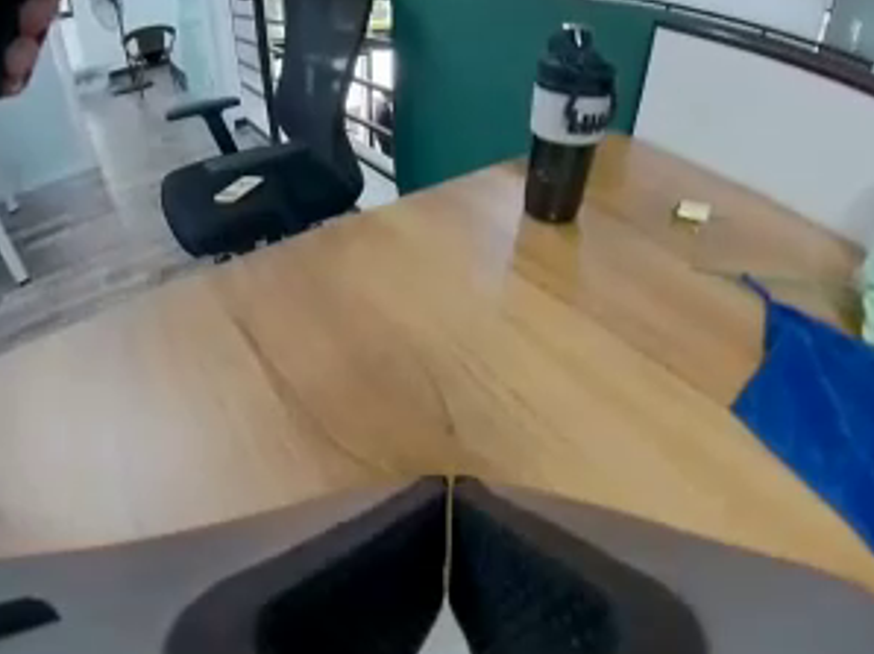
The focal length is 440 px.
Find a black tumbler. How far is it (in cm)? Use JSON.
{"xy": [567, 133], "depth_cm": 43.4}
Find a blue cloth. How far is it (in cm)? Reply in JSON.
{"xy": [840, 420], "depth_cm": 27.3}
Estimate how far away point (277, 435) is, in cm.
28.3
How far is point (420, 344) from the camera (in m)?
0.357
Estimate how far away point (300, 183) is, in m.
1.185
